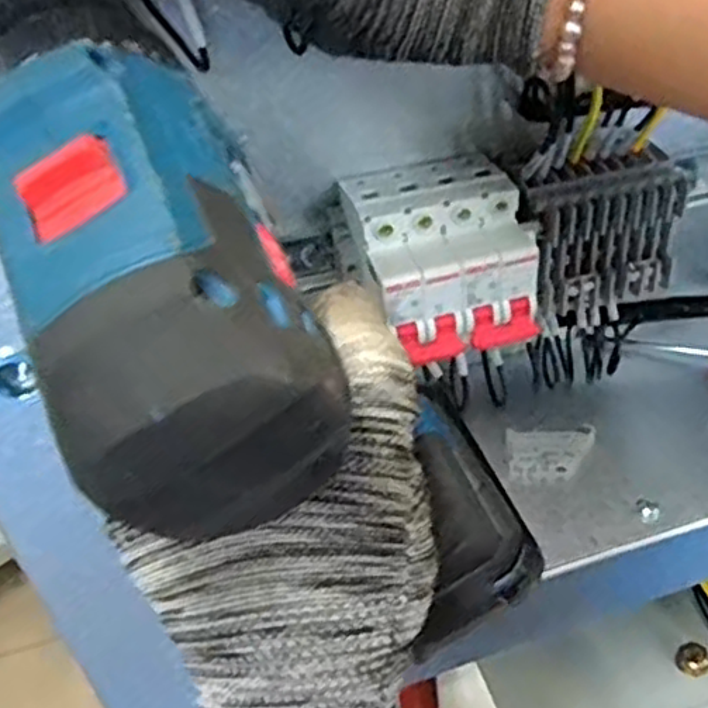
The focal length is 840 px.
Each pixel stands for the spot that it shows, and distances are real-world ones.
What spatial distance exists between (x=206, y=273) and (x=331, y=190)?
273 millimetres

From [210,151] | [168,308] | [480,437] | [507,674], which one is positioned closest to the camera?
[168,308]

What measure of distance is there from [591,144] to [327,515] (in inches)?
11.11

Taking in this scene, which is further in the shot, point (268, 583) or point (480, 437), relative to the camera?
point (480, 437)

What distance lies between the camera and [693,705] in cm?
48.3

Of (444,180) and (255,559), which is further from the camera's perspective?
(444,180)

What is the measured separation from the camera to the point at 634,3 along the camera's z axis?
24.4 centimetres

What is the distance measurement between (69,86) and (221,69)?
0.743 ft

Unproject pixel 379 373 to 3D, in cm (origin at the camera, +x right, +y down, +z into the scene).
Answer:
(0.6, 0.5, 18.5)

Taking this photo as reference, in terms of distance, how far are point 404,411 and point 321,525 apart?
0.031 meters

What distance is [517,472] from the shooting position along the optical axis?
409 mm

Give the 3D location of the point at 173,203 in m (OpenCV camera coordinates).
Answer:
(-0.029, -0.024, 0.142)

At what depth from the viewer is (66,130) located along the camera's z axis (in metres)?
0.156

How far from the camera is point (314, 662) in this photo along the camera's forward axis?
0.567 feet

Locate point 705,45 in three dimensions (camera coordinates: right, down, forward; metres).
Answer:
(0.102, -0.089, 0.238)

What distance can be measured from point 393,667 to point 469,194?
0.239m

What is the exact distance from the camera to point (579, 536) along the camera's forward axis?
382 millimetres

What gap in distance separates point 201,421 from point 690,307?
386 mm

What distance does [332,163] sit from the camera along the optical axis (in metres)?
0.396

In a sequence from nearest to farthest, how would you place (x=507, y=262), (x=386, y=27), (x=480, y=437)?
(x=386, y=27), (x=507, y=262), (x=480, y=437)

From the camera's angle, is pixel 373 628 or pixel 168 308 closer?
pixel 168 308

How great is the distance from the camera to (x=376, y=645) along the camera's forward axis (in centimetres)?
17.6
